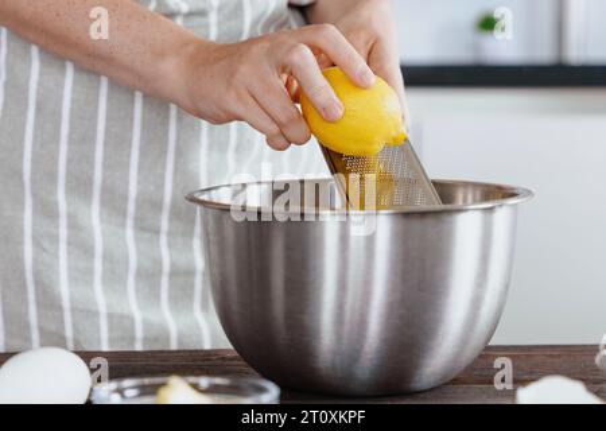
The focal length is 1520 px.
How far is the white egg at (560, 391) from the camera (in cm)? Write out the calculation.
Endpoints: (515, 401), (605, 401)
True size ≈ 5.1 cm
Apparent size = 605 - 515 = 90 px
Depth = focal length × true size / apparent size = 1520 × 5.1 / 90 = 86.1 cm
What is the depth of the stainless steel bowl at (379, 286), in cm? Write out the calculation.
Endpoints: (186, 196), (525, 200)
True size ≈ 20.8 cm
Apparent size = √((525 - 186)² + (200 - 196)²) = 339 px
Depth = focal length × true size / apparent size = 1520 × 20.8 / 339 = 93.3 cm
